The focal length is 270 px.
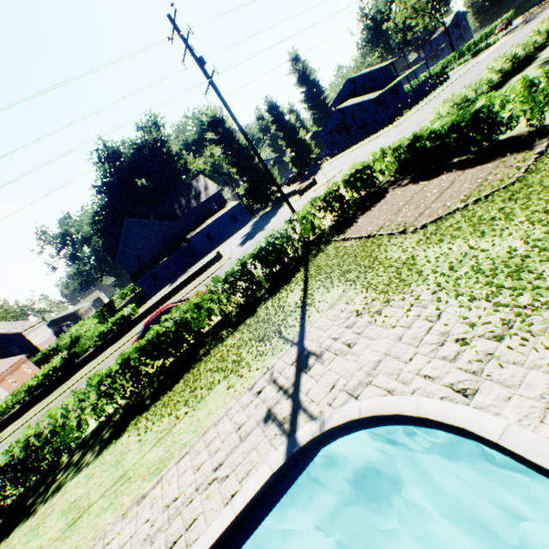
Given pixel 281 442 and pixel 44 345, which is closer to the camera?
pixel 281 442

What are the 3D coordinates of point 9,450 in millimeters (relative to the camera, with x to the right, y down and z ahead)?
(-8850, 5895, 9180)

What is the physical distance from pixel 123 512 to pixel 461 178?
14129 mm

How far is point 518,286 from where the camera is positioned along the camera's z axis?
4828 mm

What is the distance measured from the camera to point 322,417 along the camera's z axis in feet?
16.5

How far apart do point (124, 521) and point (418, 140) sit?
54.0ft

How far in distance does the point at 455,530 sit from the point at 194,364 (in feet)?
27.2

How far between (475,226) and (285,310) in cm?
602

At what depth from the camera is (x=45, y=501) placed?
860 cm

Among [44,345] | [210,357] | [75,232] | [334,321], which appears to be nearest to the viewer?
[334,321]

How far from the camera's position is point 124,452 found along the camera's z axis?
8.22 metres

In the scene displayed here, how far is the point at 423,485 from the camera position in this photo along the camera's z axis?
17.0 feet

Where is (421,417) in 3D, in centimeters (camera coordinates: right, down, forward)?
(216, 210, 404)

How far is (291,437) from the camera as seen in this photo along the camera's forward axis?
200 inches

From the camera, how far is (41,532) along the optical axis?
736 centimetres

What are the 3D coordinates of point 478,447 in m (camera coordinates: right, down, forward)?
(2.82, 2.39, 3.79)

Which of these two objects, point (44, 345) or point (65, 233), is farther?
point (65, 233)

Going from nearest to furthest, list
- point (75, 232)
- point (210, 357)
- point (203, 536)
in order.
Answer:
point (203, 536)
point (210, 357)
point (75, 232)

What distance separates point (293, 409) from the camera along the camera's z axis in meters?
5.65

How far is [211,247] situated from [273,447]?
39.7 metres

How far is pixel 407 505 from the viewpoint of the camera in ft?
18.3

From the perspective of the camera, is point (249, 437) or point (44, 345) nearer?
point (249, 437)

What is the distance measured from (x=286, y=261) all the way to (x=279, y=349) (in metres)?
6.93
